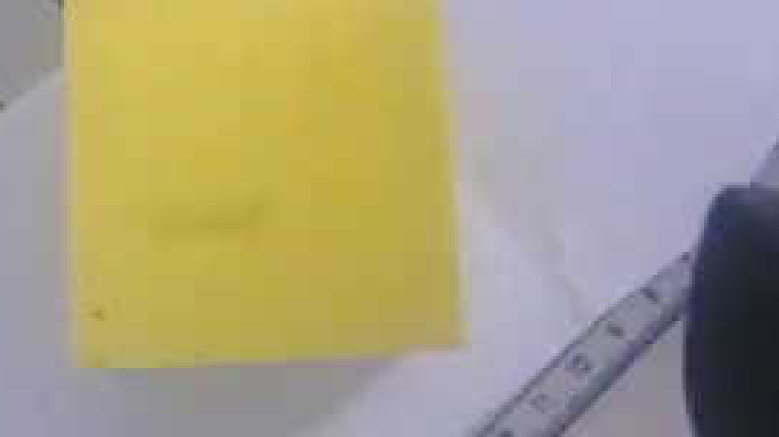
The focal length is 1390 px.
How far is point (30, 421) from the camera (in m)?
0.266
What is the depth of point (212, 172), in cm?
21.8
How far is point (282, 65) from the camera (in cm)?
22.2
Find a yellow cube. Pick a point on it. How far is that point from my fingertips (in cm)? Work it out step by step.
Where the fingertips would meet: at (264, 353), depth ≈ 12.1 cm
Yellow cube: at (259, 117), depth ≈ 22.0 cm
Ahead = object depth - fingertip depth = 22.0 - 12.1 = 9.9 cm
Right of the fingertips ≈ -0.1 cm
Down from the fingertips ≈ -1.4 cm
Straight-line distance = sqrt(ahead^2 + right^2 + down^2) = sqrt(9.9^2 + (-0.1)^2 + (-1.4)^2) = 10.0 cm
